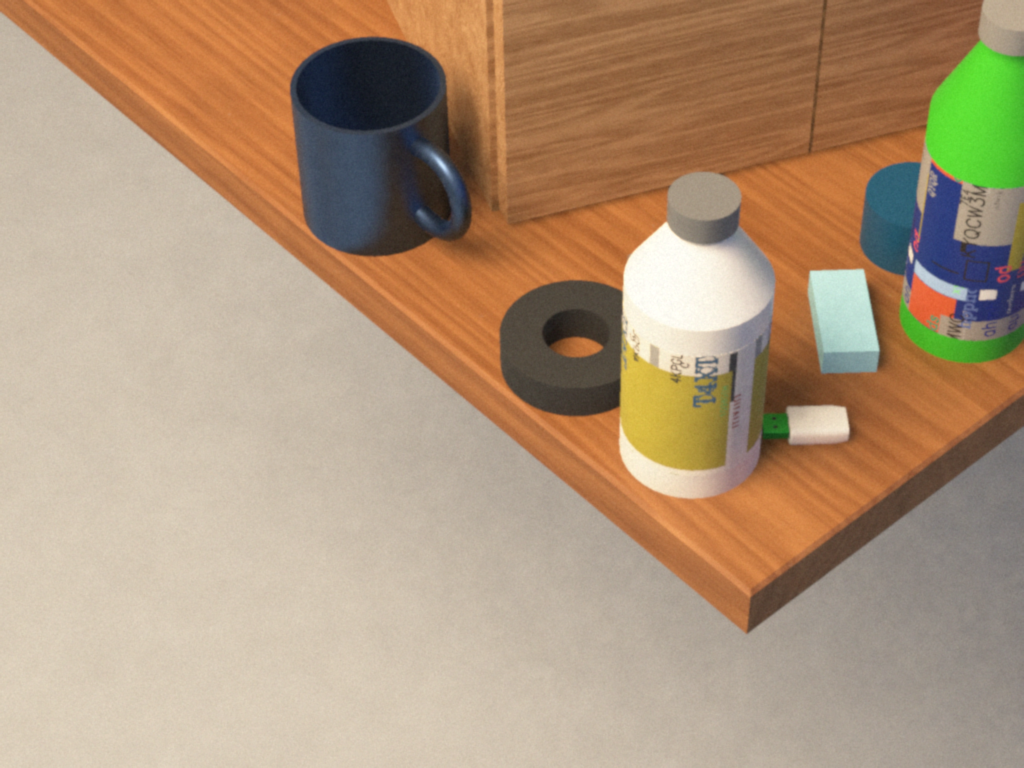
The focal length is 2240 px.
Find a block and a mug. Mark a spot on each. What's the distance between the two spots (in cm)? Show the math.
Block: at (843, 321), depth ~ 105.8 cm
Mug: at (376, 168), depth ~ 107.4 cm
Offset in the image plane ~ 23.3 cm
Depth offset = 107.4 - 105.8 = 1.6 cm
Total distance = sqrt(offset in the image plane**2 + depth offset**2) = sqrt(23.3**2 + 1.6**2) = 23.4 cm
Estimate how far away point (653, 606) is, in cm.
204.9
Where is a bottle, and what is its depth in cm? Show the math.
Position in the image: (695, 345)
Opposite edges: (622, 331), (769, 338)
Size in the image = sqrt((769 - 622)**2 + (338 - 331)**2) = 147 px
Physical size ~ 6.2 cm
Distance from the camera = focal length * physical size / size in the image = 2240 * 6.2 / 147 = 94.5 cm
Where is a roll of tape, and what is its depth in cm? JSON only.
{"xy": [553, 370], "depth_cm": 103.2}
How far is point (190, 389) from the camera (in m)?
2.251
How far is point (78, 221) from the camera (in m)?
2.429
